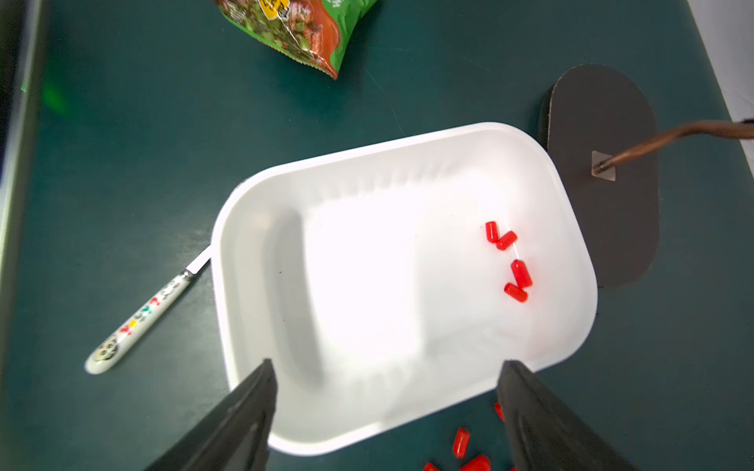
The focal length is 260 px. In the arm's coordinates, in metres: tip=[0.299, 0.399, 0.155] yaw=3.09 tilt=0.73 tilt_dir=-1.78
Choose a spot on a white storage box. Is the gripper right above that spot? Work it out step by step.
White storage box: pixel (362, 275)
Where the gripper would land: (360, 337)
Error right in the picture ≈ 0.000 m
Error up in the picture ≈ 0.049 m
Picture right, in the arm's axes = (cos(yaw), sin(yaw)) = (cos(3.09), sin(3.09)) = (-0.999, 0.052)
Picture up, in the arm's axes = (-sin(yaw), cos(yaw)) = (-0.052, -0.999)
Move = error right × picture right + error up × picture up = 0.000 × (-0.999, 0.052) + 0.049 × (-0.052, -0.999) = (-0.003, -0.049) m
New position = tip + move = (0.299, 0.399) + (-0.003, -0.049) = (0.296, 0.350) m
Length of the move = √((-0.003)² + (-0.049)²) = 0.049 m
Lined up (within 0.02 m)? 0.049 ≥ 0.02, so no
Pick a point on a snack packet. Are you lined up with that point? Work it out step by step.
Snack packet: pixel (307, 28)
Where the gripper would land: (360, 337)
Error right in the picture ≈ -0.056 m
Error up in the picture ≈ 0.232 m
Picture right, in the arm's axes = (cos(yaw), sin(yaw)) = (cos(3.09), sin(3.09)) = (-0.999, 0.052)
Picture up, in the arm's axes = (-sin(yaw), cos(yaw)) = (-0.052, -0.999)
Move = error right × picture right + error up × picture up = -0.056 × (-0.999, 0.052) + 0.232 × (-0.052, -0.999) = (0.044, -0.235) m
New position = tip + move = (0.299, 0.399) + (0.044, -0.235) = (0.343, 0.164) m
Length of the move = √(0.044² + (-0.235)²) = 0.239 m
Lined up (within 0.02 m)? 0.239 ≥ 0.02, so no
